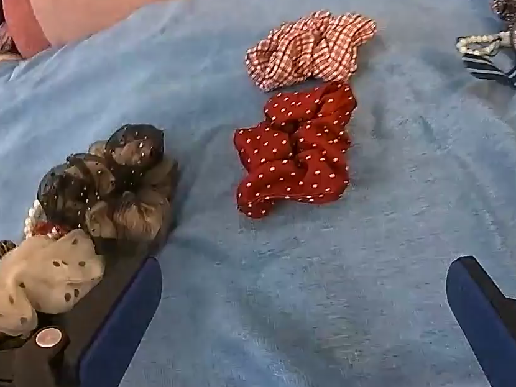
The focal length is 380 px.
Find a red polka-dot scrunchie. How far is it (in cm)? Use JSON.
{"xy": [291, 156], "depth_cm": 21.3}
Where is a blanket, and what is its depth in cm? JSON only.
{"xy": [304, 380], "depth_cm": 13.5}
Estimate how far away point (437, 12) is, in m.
0.327
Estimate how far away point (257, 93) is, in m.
0.293
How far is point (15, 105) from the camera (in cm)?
38.3
